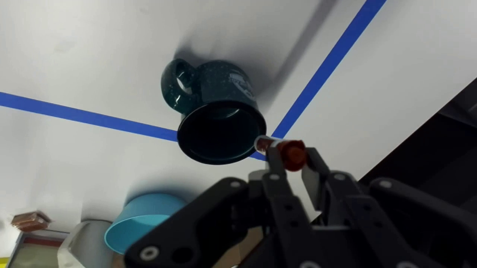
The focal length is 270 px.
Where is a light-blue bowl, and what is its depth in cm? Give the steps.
Location: (149, 209)
Edge pixels: (106, 243), (168, 194)
Size in the image = √((168 - 106)² + (243 - 194)²) = 79 px
Physical size ≈ 14.5 cm
Distance = focal length × physical size / size in the image = 270 × 14.5 / 79 = 49.6 cm
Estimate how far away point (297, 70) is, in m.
0.376
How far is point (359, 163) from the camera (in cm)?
55.4
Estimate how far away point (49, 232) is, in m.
0.578
